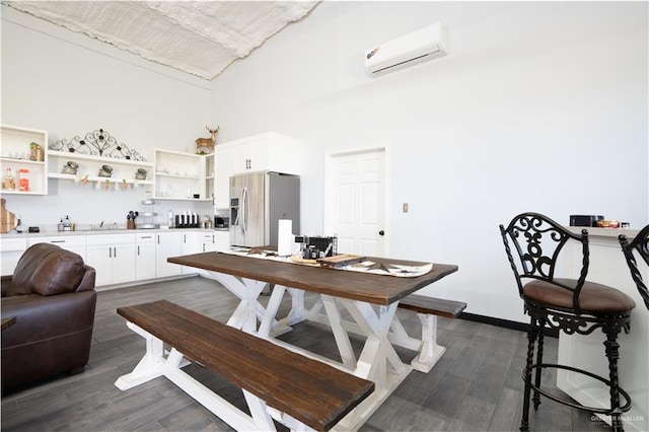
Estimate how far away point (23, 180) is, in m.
4.25
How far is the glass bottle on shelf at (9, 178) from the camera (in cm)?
408.6
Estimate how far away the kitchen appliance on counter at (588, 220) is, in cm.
179.2
